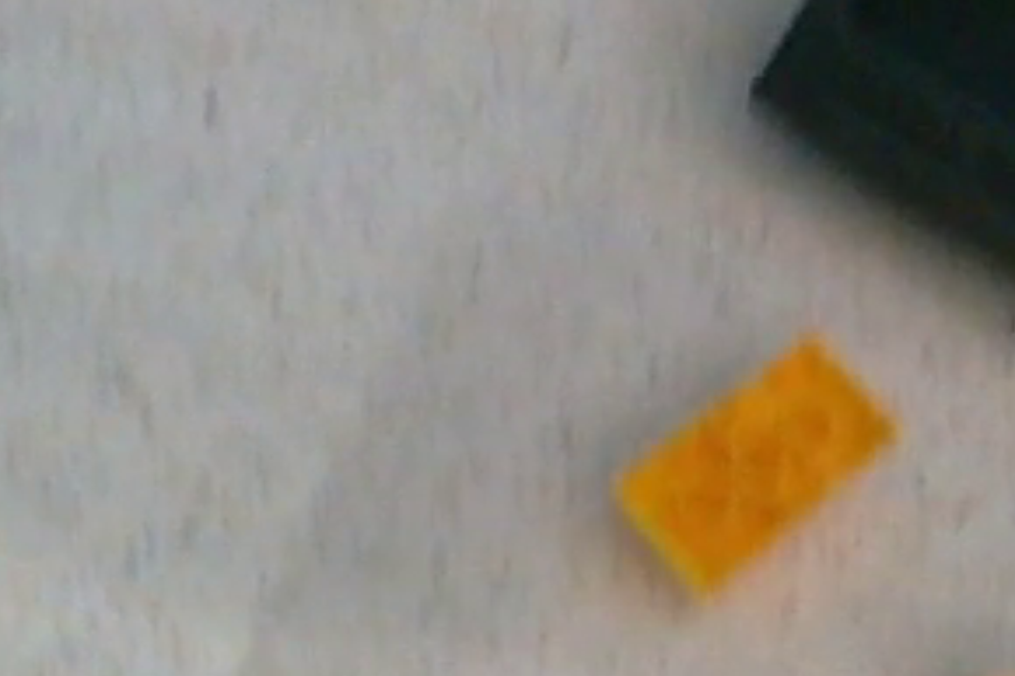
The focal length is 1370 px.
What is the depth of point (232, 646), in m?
0.279
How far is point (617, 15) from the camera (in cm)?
37.6
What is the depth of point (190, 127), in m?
0.334
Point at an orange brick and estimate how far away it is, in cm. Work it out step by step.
Pixel: (750, 464)
Edges: (707, 405), (800, 519)
Size in pixels = √((800 - 707)² + (519 - 405)²) = 147 px
True size ≈ 3.2 cm
Depth = focal length × true size / size in pixels = 1370 × 3.2 / 147 = 29.8 cm
